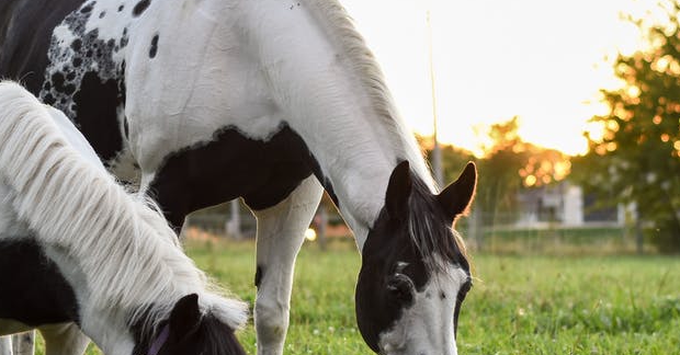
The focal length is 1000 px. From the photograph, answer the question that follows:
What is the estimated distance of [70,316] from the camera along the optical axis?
10.4 ft

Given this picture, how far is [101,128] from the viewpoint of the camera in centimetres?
453

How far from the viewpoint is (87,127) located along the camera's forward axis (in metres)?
4.57

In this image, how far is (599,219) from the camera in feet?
225

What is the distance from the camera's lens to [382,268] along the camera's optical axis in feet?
11.5

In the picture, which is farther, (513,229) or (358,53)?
(513,229)

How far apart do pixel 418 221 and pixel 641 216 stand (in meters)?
24.7

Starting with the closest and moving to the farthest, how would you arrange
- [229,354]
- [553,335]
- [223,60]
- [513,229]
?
[229,354], [223,60], [553,335], [513,229]

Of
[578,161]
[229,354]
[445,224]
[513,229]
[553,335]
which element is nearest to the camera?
[229,354]

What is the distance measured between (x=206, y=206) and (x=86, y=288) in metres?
1.28

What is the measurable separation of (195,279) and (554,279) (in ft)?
23.4

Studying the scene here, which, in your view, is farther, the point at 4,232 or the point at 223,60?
the point at 223,60

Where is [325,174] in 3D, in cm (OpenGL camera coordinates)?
(-6, 1, -392)

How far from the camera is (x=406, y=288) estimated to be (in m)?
3.45

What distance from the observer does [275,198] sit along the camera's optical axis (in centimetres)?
451

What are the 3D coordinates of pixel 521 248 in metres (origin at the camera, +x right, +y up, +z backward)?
(2.53, -0.99, -13.92)

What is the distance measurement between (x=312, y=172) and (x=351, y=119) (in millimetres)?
559

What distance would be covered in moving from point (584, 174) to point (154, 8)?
76.1 feet

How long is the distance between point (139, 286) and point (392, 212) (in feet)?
3.14

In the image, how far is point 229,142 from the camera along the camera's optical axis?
4.14 metres

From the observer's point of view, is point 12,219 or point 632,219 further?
point 632,219

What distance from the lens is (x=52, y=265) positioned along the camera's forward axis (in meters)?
3.14

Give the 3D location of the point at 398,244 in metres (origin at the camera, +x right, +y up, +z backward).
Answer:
(0.20, -0.24, -3.49)
